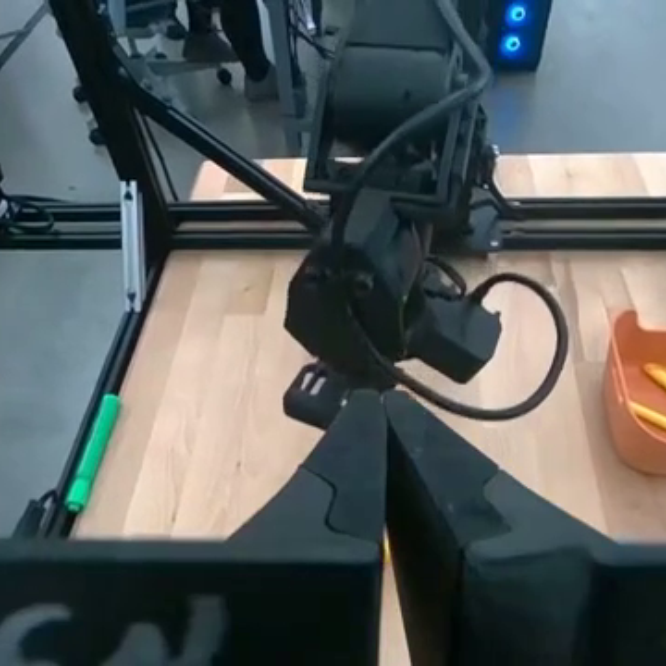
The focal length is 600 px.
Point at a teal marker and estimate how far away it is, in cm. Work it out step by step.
Position in the image: (108, 409)
Edges: (72, 512), (113, 394)
Size in the image = sqrt((113 - 72)^2 + (512 - 394)^2) = 125 px
Physical size: about 12.1 cm
Depth = focal length * physical size / size in the image = 600 * 12.1 / 125 = 58.1 cm
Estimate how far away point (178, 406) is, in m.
0.61
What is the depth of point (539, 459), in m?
0.54
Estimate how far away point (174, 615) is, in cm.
3.3
